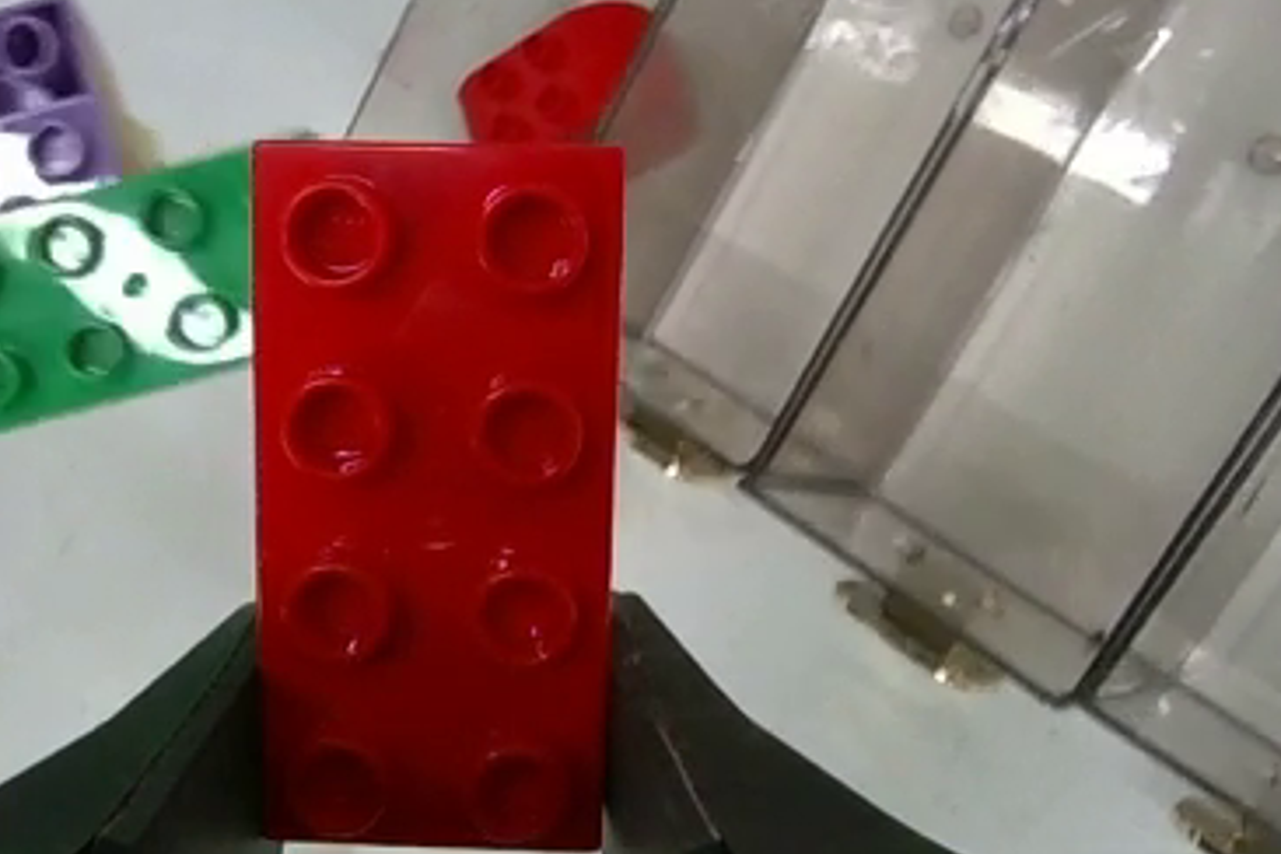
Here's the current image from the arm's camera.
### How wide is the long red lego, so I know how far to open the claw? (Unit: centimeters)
3.0

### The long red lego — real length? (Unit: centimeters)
6.1

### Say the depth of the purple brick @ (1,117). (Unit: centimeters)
22.0

